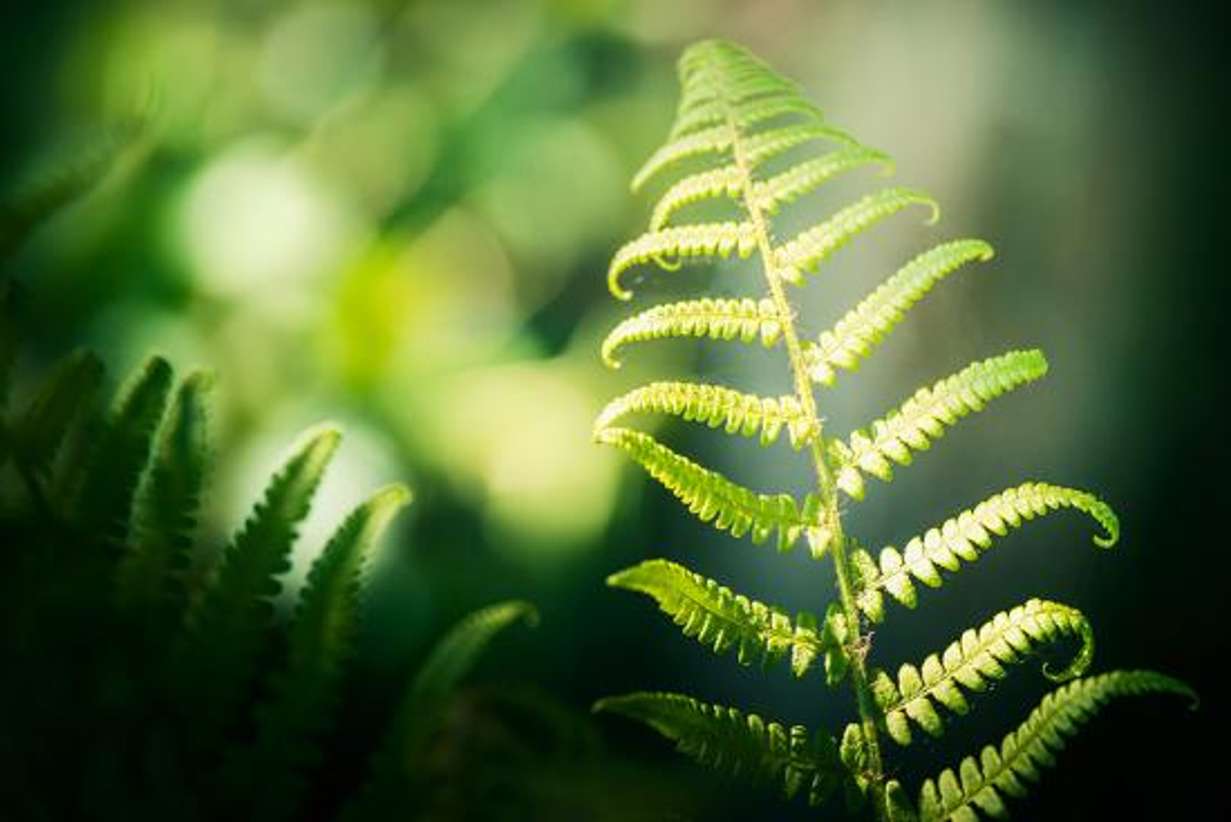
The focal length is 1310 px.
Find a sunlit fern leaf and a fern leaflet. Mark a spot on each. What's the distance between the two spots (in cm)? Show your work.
Sunlit fern leaf: at (249, 587), depth ≈ 31.2 cm
Fern leaflet: at (968, 540), depth ≈ 32.5 cm
Offset across the image ≈ 17.5 cm
Depth offset = 32.5 - 31.2 = 1.3 cm
Distance = √(offset across the image² + depth offset²) = √(17.5² + 1.3²) = 17.5 cm
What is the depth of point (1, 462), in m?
0.30
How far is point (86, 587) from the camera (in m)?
0.29
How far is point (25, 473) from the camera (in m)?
0.31
